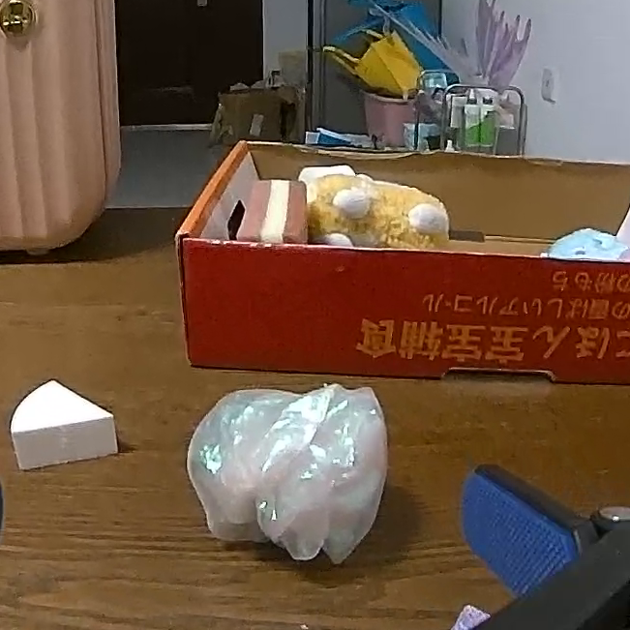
From the striped sponge located at 273,211 to the white wedge sponge located at 62,427: what is the 3D move in camera-relative left/right, up/down and forward/back?
Left 9.3 centimetres, down 10.0 centimetres and back 8.6 centimetres
Compared to the red cardboard box located at 481,320, does the yellow plush lie to the left or the right in this wrist-camera image?
Left
Looking at the gripper camera image, is the white wedge sponge located at 62,427 narrower than 9 centimetres? Return a boolean.
True
Which is it in the photo: is the white wedge sponge located at 62,427 up or down from the yellow plush?
Down
